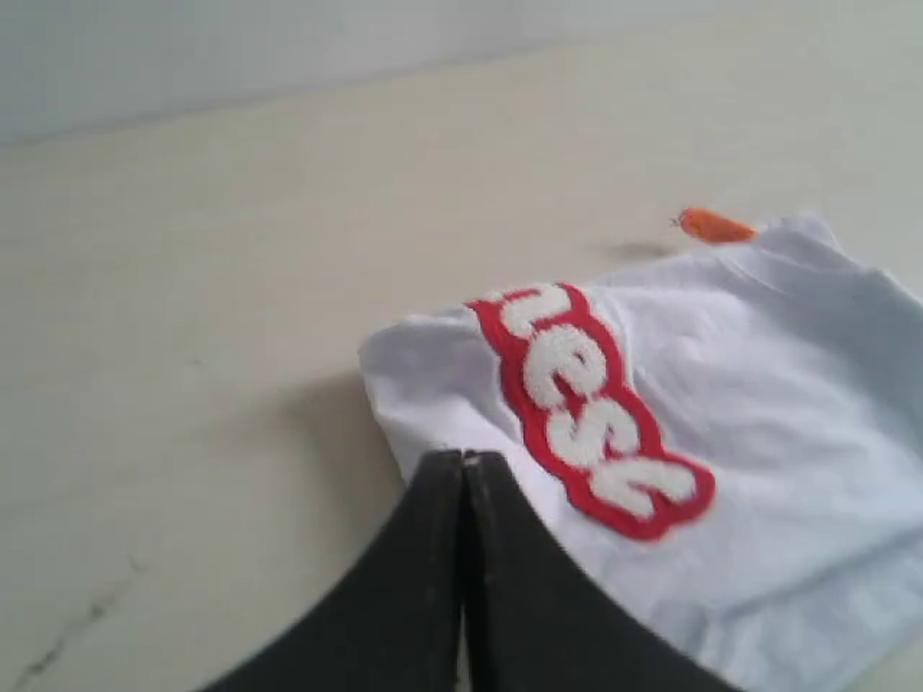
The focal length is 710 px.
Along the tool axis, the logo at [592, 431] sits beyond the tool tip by 21.0 cm.
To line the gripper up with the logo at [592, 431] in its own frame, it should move 6.4 cm to the right and 10.7 cm down.
